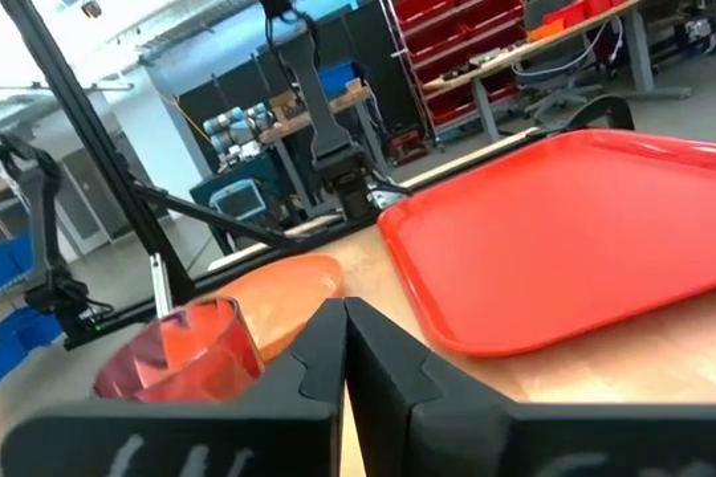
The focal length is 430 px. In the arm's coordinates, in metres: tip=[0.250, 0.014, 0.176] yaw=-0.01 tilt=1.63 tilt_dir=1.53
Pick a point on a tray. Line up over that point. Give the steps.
Tray: pixel (562, 227)
Spot straight below the gripper: below the image
Error right in the image ≈ 0.219 m
Error up in the image ≈ 0.340 m
Image right, in the arm's axes = (cos(yaw), sin(yaw)) = (cos(-0.01), sin(-0.01)) = (1.000, -0.010)
Image up, in the arm's axes = (-sin(yaw), cos(yaw)) = (0.010, 1.000)
Move = error right × image right + error up × image up = 0.219 × (1.000, -0.010) + 0.340 × (0.010, 1.000) = (0.222, 0.338) m
Target = tip + move = (0.250, 0.014) + (0.222, 0.338) = (0.472, 0.352) m
Distance to move = √(0.222² + 0.338²) = 0.404 m
Lined up before the move (within 0.02 m)? 0.404 ≥ 0.02, so no
